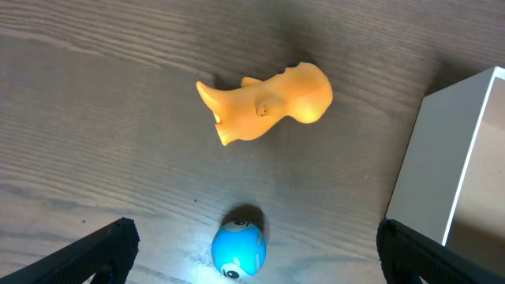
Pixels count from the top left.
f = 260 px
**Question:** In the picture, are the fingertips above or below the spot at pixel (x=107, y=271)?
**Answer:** Above.

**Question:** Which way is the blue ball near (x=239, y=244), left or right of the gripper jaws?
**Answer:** Left.

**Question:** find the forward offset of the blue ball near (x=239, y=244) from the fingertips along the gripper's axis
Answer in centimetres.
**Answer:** Approximately 11.3 centimetres.

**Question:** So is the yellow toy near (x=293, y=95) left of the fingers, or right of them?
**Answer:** Right.

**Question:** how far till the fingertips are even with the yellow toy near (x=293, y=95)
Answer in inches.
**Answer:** Approximately 7.6 inches.

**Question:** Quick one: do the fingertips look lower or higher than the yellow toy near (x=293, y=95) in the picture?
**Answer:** Lower.

